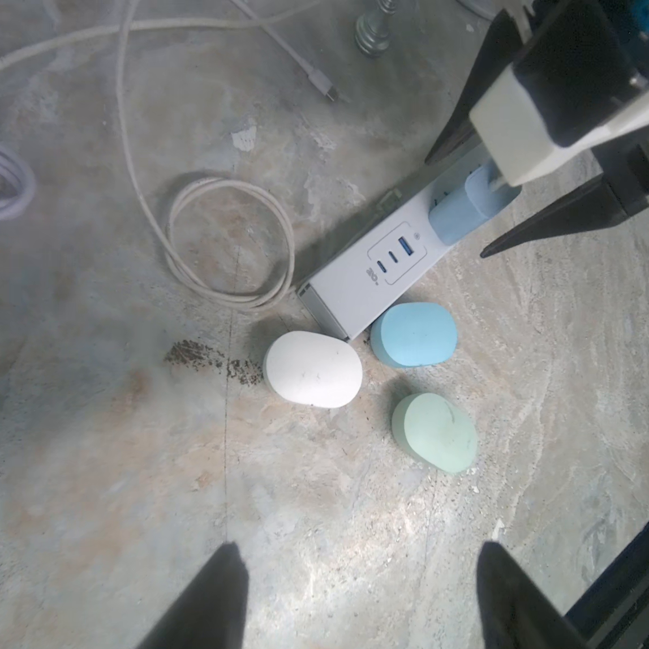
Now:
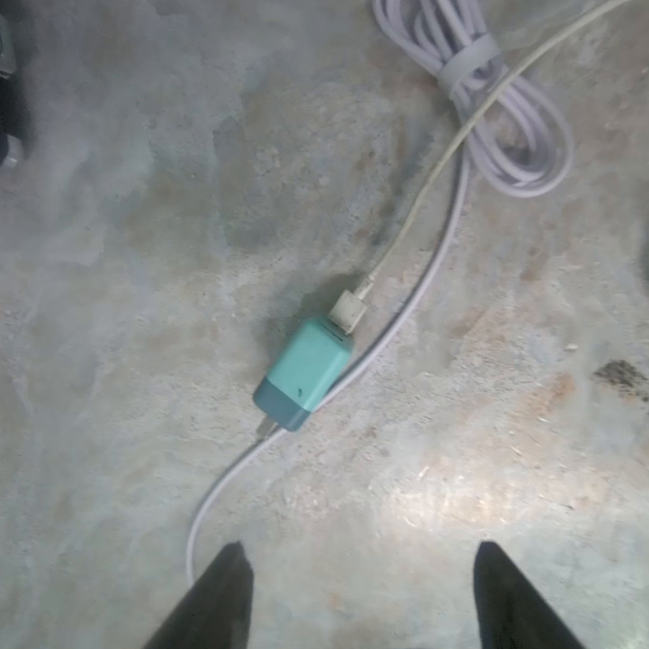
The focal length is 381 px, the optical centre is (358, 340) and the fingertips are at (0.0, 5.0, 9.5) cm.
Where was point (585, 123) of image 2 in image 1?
[67, 163]
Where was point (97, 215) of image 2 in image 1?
out of view
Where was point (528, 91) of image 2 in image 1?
out of view
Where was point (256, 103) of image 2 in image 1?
out of view
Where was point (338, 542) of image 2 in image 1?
out of view
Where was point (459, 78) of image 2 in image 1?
out of view
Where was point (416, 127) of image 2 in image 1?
out of view
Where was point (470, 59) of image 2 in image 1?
out of view
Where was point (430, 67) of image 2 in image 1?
out of view
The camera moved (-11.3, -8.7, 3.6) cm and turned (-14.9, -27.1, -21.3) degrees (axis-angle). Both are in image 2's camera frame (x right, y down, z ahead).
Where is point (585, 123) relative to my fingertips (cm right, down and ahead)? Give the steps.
In image 1: (67, 163)
Lens distortion: small
Without the rotation = (67, 163) rotated by (14.9, 27.1, 21.3) degrees = (354, 6)
Parallax in x = 354 - 585 = -231 px
Pixels from centre = 354 - 358 = -4 px
Depth = (focal length * move right - pixels from centre * move ahead) / parallax = (381 * (-11.3) - (-4) * 3.6) / (-231) = (-4305.3 - (-14.4)) / (-231) = -4290.9 / (-231) = 18.6 cm
Right of the camera: about 11.1 cm
Down from the camera: about -10.0 cm
From the fingertips = (right, down, depth) - fingertips = (11.1, -10.0, 18.6) - (0.0, 5.0, 9.5) = (11.1, -15.0, 9.1) cm
Between the fingers? no
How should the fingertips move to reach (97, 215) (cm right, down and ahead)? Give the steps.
In image 1: out of view, so can't triangulate
Estimated depth: about 21.5 cm
Right of the camera: about -14.8 cm
Down from the camera: about -6.6 cm
From the fingertips = (right, down, depth) - fingertips = (-14.8, -6.6, 21.5) - (0.0, 5.0, 9.5) = (-14.8, -11.6, 12.0) cm
Between the fingers? no
